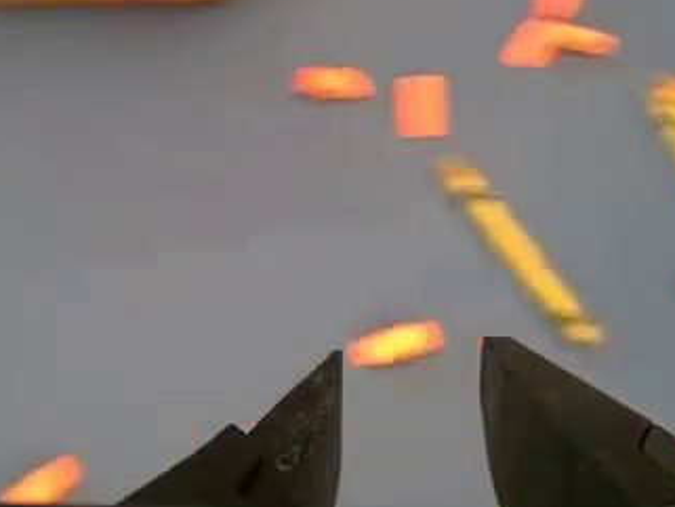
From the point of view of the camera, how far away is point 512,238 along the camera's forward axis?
273 millimetres

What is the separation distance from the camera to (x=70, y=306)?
22.2cm

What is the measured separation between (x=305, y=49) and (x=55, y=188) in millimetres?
118

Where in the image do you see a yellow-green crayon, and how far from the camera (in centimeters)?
[516,253], 27.1 centimeters

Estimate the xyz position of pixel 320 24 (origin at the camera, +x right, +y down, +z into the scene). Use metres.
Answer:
(-0.007, -0.100, 0.296)

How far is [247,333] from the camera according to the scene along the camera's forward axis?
0.765 ft

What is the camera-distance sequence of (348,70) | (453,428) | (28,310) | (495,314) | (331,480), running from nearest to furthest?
(331,480)
(28,310)
(453,428)
(495,314)
(348,70)

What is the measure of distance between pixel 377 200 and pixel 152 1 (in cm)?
12.4

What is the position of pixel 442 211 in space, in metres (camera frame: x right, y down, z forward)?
(0.042, -0.017, 0.273)

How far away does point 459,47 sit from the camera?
31.1cm

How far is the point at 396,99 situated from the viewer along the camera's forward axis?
0.289m

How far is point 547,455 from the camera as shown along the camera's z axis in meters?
0.078

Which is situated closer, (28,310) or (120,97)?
(28,310)

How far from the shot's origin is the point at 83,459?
0.672ft

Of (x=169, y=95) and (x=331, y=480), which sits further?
(x=169, y=95)

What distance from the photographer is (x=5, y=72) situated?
24.9cm

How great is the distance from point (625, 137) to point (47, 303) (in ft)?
0.840

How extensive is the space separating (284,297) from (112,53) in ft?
0.388
